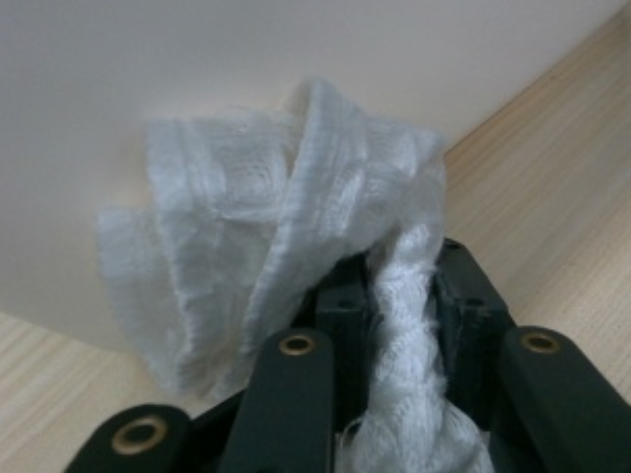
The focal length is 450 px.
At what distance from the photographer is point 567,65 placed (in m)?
0.16

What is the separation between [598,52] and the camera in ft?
0.54

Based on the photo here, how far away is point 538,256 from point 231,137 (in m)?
0.10

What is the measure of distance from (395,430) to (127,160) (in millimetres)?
64

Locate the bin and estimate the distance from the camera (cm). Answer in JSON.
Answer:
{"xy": [123, 86], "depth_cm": 7.6}

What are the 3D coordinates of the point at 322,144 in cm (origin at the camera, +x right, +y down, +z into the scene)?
(0.1, -1.5, 7.5)

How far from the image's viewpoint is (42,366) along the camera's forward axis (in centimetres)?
16.0

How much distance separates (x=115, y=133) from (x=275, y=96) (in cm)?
3.0

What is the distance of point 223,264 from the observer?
78 mm

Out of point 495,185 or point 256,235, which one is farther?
point 495,185

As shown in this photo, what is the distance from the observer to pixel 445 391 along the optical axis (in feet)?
0.25

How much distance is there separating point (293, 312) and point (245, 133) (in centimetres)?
3.5

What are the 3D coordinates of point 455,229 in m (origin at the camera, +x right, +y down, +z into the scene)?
(0.046, -0.002, 0.143)

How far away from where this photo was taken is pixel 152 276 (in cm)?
8.0

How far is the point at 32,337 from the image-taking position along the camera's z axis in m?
0.17

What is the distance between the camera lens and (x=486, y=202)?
0.474 feet

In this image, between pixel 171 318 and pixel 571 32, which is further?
pixel 571 32

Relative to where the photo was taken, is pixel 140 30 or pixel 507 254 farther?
pixel 507 254
